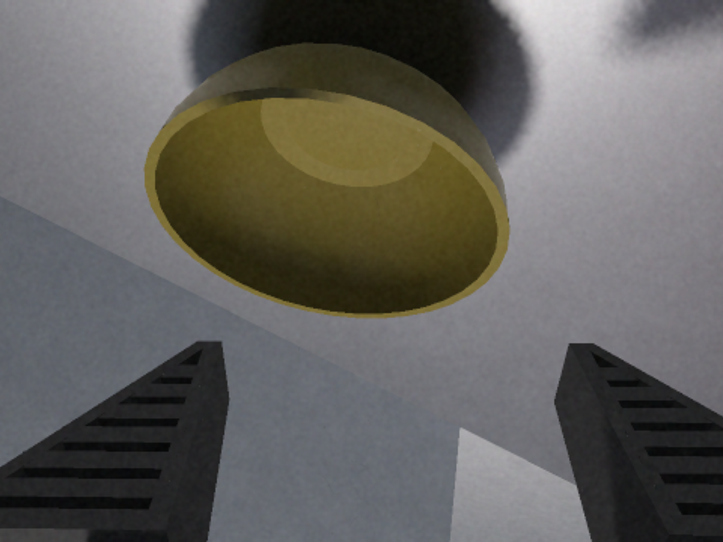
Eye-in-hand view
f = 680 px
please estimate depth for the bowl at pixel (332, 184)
About 23.1 centimeters.
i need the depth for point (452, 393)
That's 37.4 centimeters.
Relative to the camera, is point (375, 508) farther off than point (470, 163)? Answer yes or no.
Yes
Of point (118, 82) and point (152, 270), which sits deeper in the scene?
Point (152, 270) is more distant.
